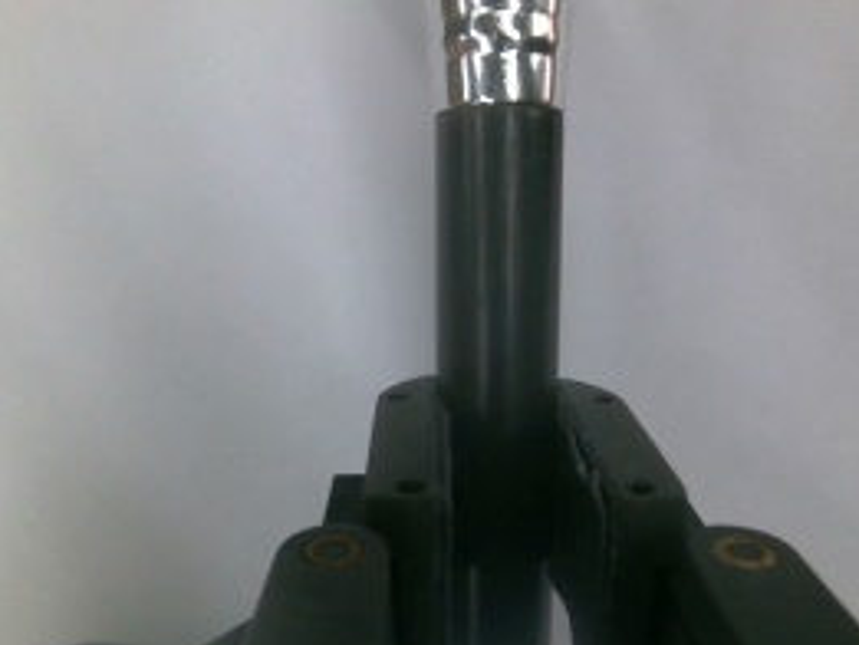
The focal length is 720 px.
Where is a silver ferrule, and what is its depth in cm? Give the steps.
Location: (501, 47)
Edge pixels: (445, 52), (554, 52)
Apparent size = 554 − 445 = 109 px
Actual size ≈ 1.1 cm
Depth = focal length × actual size / apparent size = 720 × 1.1 / 109 = 7.3 cm
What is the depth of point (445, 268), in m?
0.080
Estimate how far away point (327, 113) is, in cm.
13.9
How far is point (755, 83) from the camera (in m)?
0.138
